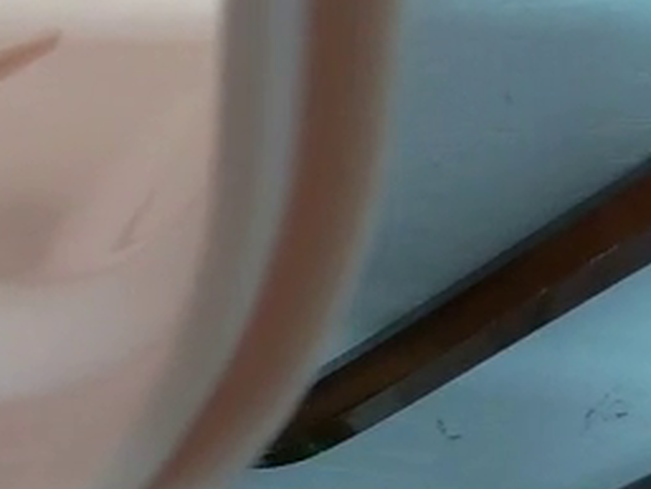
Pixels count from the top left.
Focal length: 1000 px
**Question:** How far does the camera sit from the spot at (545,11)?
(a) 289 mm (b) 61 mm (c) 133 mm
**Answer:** (c) 133 mm

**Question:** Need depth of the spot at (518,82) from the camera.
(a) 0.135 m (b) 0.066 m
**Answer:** (a) 0.135 m

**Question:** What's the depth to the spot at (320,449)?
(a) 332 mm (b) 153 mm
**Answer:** (b) 153 mm

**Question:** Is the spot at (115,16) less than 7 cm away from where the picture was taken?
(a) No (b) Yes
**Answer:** (a) No

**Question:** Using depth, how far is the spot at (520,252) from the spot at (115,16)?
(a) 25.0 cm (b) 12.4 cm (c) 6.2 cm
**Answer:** (c) 6.2 cm

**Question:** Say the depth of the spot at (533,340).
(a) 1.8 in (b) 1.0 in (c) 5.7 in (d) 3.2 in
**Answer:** (c) 5.7 in

